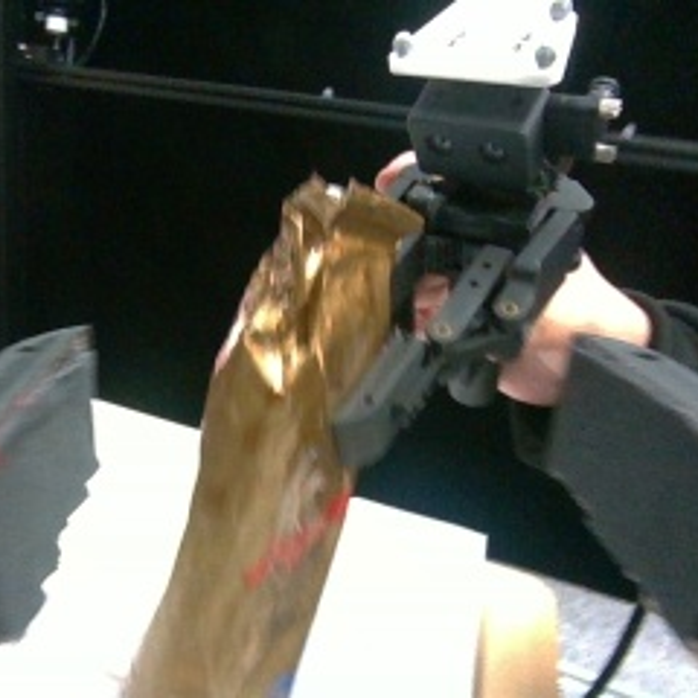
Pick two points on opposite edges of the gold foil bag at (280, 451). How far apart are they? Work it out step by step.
Physical span ≈ 4.8 cm
Edges: (202, 429), (354, 472)
Span in the image = √((354 − 202)² + (472 − 429)²) = 158 px
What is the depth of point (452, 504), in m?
1.271
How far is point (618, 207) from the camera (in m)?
1.109
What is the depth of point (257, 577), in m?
0.172
